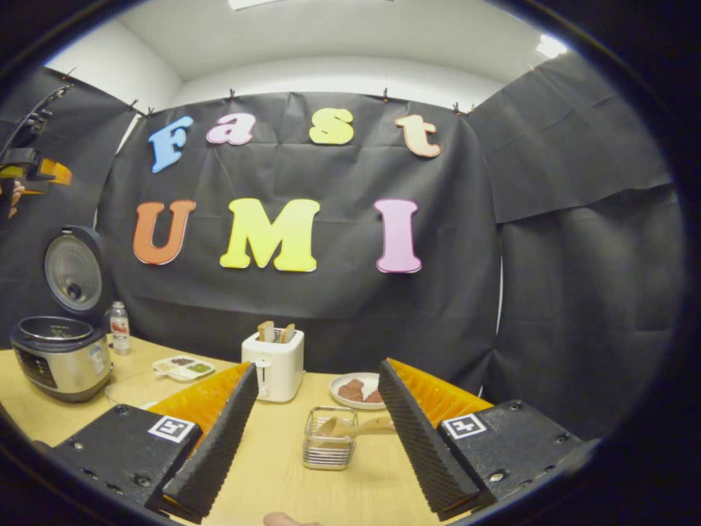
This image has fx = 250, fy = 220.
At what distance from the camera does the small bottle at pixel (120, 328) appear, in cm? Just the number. 50.6
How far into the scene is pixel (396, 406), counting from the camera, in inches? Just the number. 4.5
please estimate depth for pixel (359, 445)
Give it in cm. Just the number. 34.5
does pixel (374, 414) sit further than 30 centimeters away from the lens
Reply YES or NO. YES
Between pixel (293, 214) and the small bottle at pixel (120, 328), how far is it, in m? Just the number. 0.777
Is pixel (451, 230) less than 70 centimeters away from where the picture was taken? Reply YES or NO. NO
